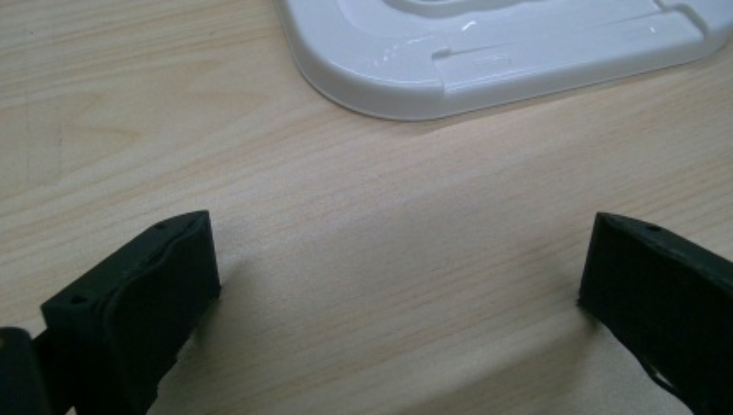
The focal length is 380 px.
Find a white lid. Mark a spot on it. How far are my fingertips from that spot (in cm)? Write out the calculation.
Where the fingertips would meet: pixel (398, 232), depth ≈ 11.4 cm
White lid: pixel (410, 59), depth ≈ 11.6 cm
Forward = object depth − fingertip depth = 11.6 − 11.4 = 0.2 cm
Right of the fingertips ≈ 0.4 cm
Down from the fingertips ≈ -5.3 cm
Straight-line distance = √(forward² + right² + down²) = √(0.2² + 0.4² + (-5.3)²) = 5.3 cm
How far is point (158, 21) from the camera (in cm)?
14.3
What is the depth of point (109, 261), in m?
0.065
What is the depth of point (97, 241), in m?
0.104
